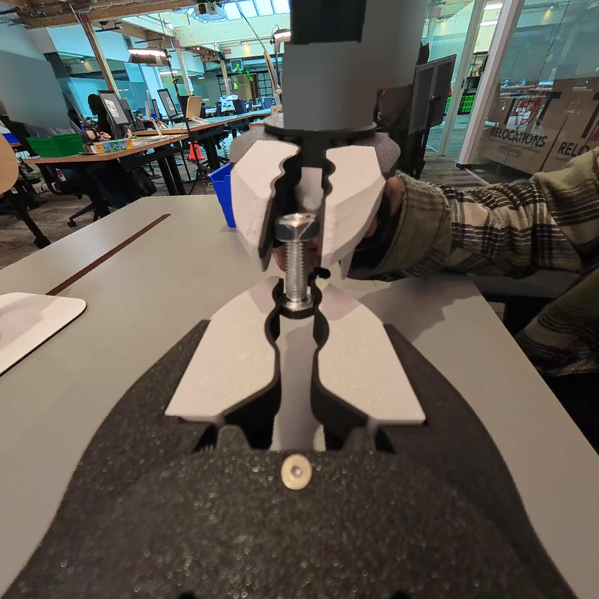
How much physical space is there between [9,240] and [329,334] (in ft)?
12.828

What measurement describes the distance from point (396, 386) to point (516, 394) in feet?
0.689

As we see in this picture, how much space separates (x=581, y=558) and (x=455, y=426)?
0.560ft

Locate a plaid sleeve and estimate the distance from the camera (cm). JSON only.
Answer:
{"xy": [486, 227], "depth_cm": 24.6}

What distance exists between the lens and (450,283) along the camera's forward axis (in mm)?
328

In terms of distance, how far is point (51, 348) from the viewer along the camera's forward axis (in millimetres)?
280

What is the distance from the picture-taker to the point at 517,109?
2.832 m

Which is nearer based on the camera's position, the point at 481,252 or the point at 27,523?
the point at 27,523

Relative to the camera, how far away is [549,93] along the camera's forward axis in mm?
2455

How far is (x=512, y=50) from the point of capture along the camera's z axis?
290.2cm

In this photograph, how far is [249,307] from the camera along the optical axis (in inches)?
4.02

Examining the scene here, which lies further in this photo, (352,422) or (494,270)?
(494,270)

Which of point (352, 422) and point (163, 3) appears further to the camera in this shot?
point (163, 3)

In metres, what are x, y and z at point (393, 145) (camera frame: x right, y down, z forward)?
(0.054, -0.089, 0.145)

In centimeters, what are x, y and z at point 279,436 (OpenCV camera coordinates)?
(-1.5, 10.5, 19.3)

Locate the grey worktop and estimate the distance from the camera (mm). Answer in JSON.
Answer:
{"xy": [161, 259], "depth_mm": 433}

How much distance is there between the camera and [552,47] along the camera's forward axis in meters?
2.572

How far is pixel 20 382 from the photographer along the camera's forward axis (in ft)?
0.812

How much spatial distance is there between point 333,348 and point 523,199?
0.982 feet
